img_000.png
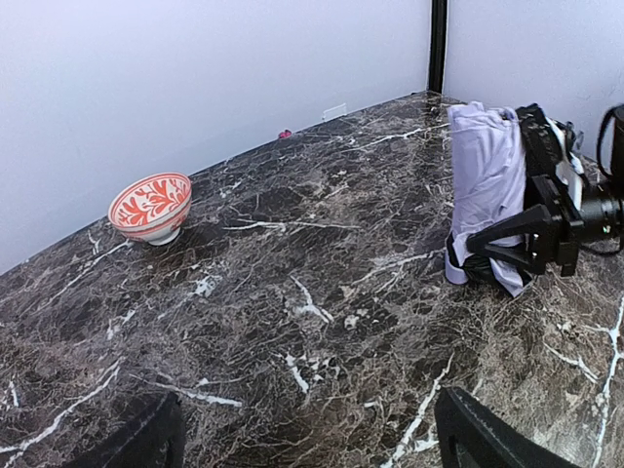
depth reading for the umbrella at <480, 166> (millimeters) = 236
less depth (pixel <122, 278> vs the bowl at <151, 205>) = pixel <122, 278>
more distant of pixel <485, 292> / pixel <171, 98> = pixel <171, 98>
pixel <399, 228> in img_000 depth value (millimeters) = 388
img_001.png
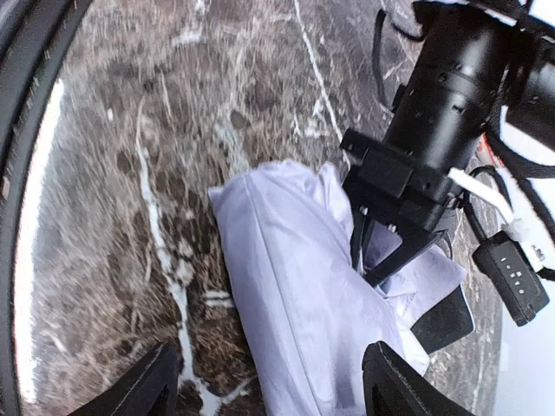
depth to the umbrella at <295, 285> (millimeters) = 117
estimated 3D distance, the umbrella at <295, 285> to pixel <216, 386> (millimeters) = 95
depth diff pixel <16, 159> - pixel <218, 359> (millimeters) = -40
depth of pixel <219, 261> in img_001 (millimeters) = 175
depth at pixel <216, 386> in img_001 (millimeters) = 155
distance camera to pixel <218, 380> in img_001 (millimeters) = 157
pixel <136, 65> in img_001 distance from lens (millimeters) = 168
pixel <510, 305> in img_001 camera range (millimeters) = 113
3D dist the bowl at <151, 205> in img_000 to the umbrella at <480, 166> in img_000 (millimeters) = 399
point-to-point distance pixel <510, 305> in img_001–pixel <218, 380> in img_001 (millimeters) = 170
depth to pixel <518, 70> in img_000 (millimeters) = 603
